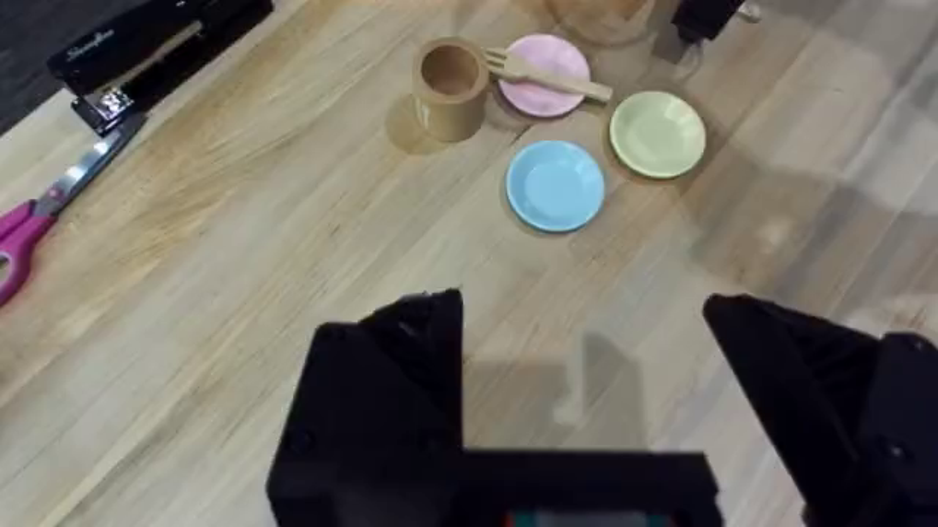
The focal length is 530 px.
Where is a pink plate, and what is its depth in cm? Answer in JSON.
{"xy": [548, 51], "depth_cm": 46.3}
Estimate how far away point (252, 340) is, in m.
0.397
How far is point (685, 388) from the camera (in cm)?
39.9
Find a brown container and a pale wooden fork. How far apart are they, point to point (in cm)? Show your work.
Brown container: pixel (450, 72), depth ≈ 42.3 cm
Pale wooden fork: pixel (509, 66), depth ≈ 44.8 cm
Gap in the image plane ≈ 5.1 cm
Depth gap = 44.8 − 42.3 = 2.5 cm
Distance = √(gap in the image plane² + depth gap²) = √(5.1² + 2.5²) = 5.7 cm
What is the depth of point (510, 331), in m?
0.405
